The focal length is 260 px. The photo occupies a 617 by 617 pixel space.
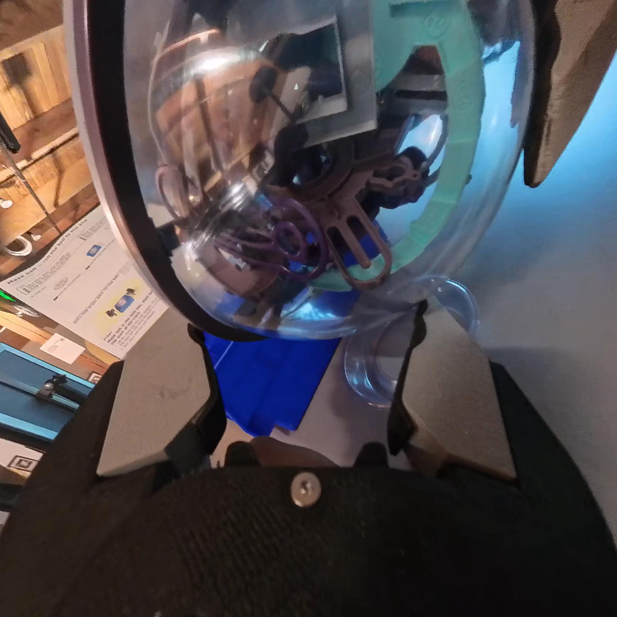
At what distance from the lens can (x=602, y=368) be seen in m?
0.12

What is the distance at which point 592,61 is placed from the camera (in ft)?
0.24

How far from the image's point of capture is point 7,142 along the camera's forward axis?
2591 mm

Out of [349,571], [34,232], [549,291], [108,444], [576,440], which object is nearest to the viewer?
[349,571]

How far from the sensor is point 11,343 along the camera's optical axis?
174.99 inches

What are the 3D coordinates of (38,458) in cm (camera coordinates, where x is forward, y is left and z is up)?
(302.1, 315.6, -175.3)

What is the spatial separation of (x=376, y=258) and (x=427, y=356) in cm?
3.7

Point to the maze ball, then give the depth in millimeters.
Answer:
(283,167), 72 millimeters

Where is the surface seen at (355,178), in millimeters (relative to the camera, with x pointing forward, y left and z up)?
(77, -14, 39)

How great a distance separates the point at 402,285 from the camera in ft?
0.32

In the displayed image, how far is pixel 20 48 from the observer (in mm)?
2262

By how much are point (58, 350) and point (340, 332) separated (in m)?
5.12

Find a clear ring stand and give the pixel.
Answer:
(460, 300)

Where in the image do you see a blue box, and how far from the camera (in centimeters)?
[267,384], 23.2 centimeters

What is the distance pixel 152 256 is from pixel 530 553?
101 mm

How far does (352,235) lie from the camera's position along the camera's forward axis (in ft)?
0.27

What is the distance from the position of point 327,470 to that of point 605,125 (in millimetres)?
317

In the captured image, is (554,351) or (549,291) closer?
(554,351)

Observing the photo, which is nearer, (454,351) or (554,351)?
(454,351)

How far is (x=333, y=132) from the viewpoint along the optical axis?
0.07 metres
